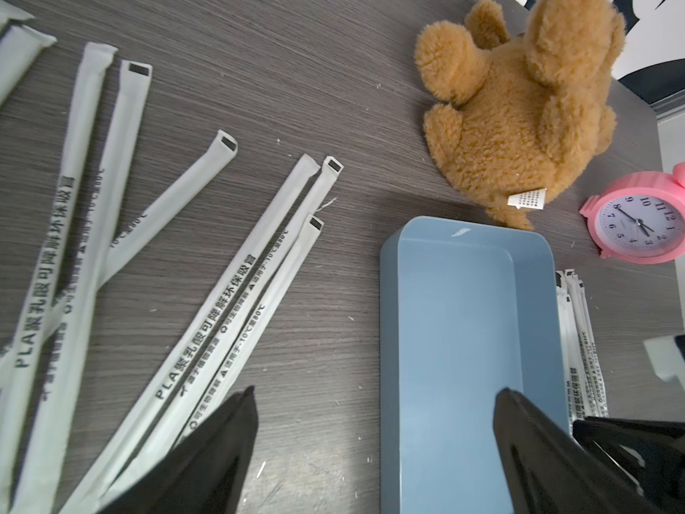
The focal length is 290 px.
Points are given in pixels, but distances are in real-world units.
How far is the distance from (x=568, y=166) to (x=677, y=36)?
587 millimetres

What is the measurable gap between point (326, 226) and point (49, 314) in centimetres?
16.1

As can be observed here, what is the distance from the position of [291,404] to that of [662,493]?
27.1 cm

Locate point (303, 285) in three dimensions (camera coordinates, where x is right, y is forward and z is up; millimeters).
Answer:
(-27, 216, -19)

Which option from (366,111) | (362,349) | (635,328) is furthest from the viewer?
(635,328)

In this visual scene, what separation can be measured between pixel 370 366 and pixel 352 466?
2.58 inches

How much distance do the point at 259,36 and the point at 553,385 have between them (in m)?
0.376

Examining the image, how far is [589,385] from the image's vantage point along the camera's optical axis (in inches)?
12.54

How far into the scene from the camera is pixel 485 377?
10.31 inches

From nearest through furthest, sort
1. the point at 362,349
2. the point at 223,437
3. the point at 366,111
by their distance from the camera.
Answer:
1. the point at 223,437
2. the point at 362,349
3. the point at 366,111

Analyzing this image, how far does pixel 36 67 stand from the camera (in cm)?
17.6

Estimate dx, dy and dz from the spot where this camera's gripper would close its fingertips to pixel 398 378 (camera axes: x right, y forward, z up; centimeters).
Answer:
(3.0, 10.1, -3.0)

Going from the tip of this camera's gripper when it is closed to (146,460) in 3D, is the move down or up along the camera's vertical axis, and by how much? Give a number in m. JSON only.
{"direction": "down", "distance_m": 0.055}

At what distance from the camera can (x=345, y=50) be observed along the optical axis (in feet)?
0.838

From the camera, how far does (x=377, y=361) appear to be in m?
0.231

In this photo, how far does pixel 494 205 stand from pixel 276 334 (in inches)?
8.36

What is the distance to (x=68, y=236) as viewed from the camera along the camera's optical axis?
17.2 centimetres

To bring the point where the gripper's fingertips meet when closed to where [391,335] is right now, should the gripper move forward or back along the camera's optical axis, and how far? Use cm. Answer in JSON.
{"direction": "forward", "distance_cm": 11.8}

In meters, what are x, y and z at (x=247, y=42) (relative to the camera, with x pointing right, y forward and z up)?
(-0.071, 0.223, 0.153)

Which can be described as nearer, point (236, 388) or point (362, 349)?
point (236, 388)

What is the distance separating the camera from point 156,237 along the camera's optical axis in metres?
0.187

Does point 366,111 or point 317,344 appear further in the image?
point 366,111

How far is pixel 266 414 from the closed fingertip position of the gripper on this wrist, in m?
0.127

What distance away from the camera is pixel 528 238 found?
262mm

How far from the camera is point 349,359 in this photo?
222 mm

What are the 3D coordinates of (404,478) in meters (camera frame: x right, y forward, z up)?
(0.048, 0.219, -0.157)

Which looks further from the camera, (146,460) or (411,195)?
(411,195)
